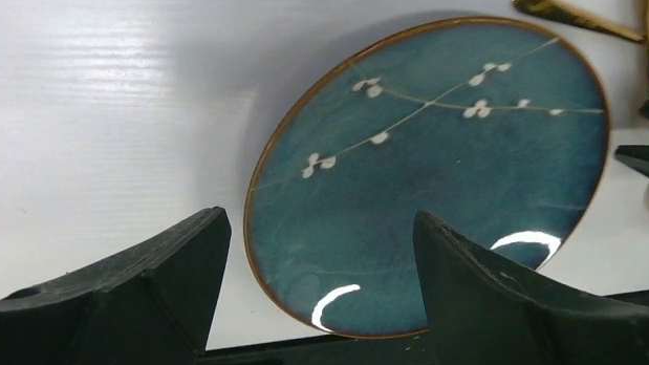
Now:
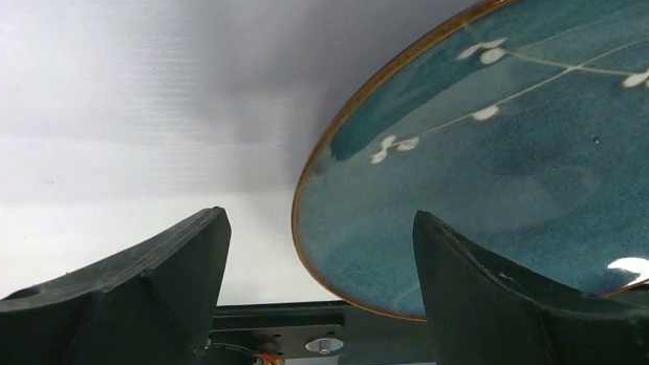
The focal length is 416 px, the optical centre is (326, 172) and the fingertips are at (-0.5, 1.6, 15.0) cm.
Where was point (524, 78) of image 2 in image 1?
[399, 110]
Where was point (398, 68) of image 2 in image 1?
[315, 94]
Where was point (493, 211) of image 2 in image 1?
[401, 225]
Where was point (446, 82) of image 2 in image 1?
[347, 110]
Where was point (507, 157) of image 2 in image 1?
[402, 176]
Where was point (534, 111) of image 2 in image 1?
[412, 137]
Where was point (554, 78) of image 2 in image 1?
[419, 110]
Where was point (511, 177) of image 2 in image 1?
[408, 193]
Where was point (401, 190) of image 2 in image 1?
[326, 205]
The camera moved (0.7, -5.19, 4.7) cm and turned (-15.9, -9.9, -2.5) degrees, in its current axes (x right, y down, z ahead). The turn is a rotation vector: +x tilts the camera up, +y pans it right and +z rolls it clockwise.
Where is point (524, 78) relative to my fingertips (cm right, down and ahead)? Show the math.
In image 1: (399, 110)
Lens distortion: small
Without the rotation = (399, 110) rotated by (15.9, 9.9, 2.5) degrees = (493, -18)
Shift in y = -18 − 78 = -96 px
Pixels from centre = -18 − 172 = -190 px
Depth = (focal length × move down − pixels from centre × move ahead) ÷ shift = (416 × (-5.19) − (-190) × 4.7) ÷ (-96) = (-2159.04 − (-893)) ÷ (-96) = -1266.04 ÷ (-96) = 13.2 cm
Right of the camera = (x − centre x) × depth ÷ focal length = (524 − 326) × 13.2 ÷ 416 = 6.3 cm
Down from the camera = (y − centre y) × depth ÷ focal length = (78 − 172) × 13.2 ÷ 416 = -3.0 cm
Offset = (right, down, depth) − fingertips = (6.3, -3.0, 13.2) − (-0.5, 1.6, 15.0) = (6.8, -4.6, -1.8) cm
Between the fingers? no
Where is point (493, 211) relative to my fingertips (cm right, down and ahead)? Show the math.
In image 1: (401, 225)
Lens distortion: small
Without the rotation = (401, 225) rotated by (15.9, 9.9, 2.5) degrees = (479, 113)
Shift in y = 113 − 211 = -98 px
Pixels from centre = 113 − 172 = -59 px
Depth = (focal length × move down − pixels from centre × move ahead) ÷ shift = (416 × (-5.19) − (-59) × 4.7) ÷ (-98) = (-2159.04 − (-277.3)) ÷ (-98) = -1881.74 ÷ (-98) = 19.2 cm
Right of the camera = (x − centre x) × depth ÷ focal length = (493 − 326) × 19.2 ÷ 416 = 7.7 cm
Down from the camera = (y − centre y) × depth ÷ focal length = (211 − 172) × 19.2 ÷ 416 = 1.8 cm
Offset = (right, down, depth) − fingertips = (7.7, 1.8, 19.2) − (-0.5, 1.6, 15.0) = (8.2, 0.2, 4.2) cm
Between the fingers? no
